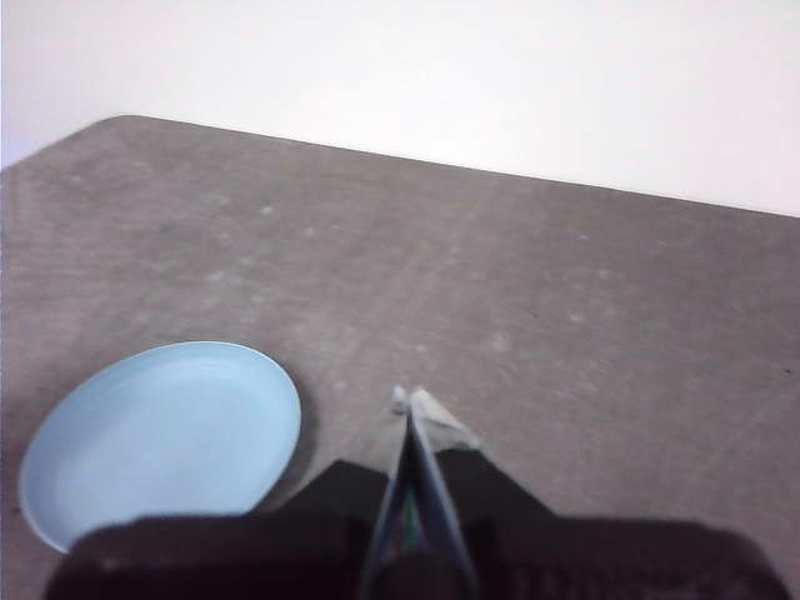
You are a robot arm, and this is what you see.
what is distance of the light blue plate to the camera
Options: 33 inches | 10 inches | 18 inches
18 inches
